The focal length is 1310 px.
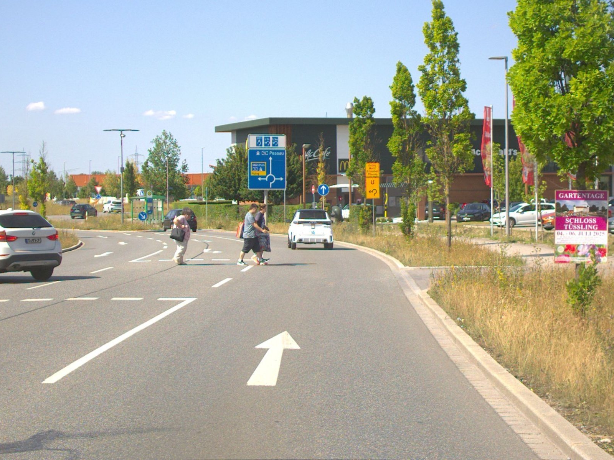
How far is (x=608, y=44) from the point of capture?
47.9 ft

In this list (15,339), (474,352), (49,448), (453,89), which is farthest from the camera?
(453,89)

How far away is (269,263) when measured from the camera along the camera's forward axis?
33987 mm

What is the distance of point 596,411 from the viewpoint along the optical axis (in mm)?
9077

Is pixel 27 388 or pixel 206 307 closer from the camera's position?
pixel 27 388

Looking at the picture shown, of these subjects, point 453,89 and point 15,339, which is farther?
point 453,89

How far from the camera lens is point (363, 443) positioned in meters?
8.47

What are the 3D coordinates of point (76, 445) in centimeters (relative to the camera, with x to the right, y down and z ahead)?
(-147, 137, 835)

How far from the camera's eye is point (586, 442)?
26.2ft

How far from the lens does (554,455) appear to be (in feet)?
26.5

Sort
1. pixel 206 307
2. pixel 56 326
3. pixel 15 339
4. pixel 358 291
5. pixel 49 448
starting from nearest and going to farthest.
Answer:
1. pixel 49 448
2. pixel 15 339
3. pixel 56 326
4. pixel 206 307
5. pixel 358 291

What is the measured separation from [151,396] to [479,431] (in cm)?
280

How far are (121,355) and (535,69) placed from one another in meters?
5.77

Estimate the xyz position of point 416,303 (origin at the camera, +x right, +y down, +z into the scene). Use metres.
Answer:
(1.74, 1.17, 21.07)

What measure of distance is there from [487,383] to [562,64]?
16.5 feet

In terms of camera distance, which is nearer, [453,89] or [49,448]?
[49,448]

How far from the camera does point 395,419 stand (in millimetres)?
9394

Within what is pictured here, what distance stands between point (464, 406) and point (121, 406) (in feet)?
8.49

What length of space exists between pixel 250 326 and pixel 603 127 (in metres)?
5.08

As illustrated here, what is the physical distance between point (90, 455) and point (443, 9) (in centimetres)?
2899

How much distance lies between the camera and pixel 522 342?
12.1 m

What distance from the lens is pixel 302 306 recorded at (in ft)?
66.2

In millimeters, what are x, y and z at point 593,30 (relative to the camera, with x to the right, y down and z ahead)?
(3360, -2332, 15492)
